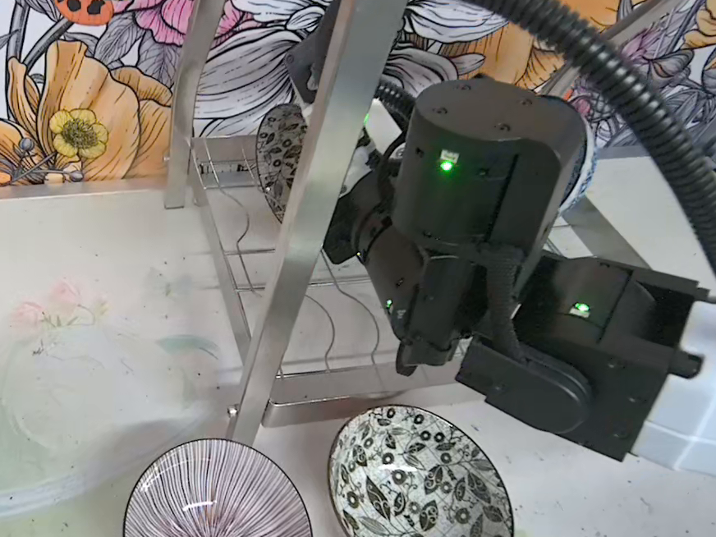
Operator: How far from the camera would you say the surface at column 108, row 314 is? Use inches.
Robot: approximately 17.6 in
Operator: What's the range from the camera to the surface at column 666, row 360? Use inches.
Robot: approximately 10.3 in
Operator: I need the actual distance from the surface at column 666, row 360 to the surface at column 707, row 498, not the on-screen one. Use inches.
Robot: approximately 12.9 in
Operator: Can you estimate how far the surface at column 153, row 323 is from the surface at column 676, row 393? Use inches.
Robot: approximately 13.8 in
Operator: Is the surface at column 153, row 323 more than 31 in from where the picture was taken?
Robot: no
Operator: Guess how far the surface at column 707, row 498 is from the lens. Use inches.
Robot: approximately 20.7 in
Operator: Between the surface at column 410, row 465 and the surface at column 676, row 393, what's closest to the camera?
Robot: the surface at column 676, row 393
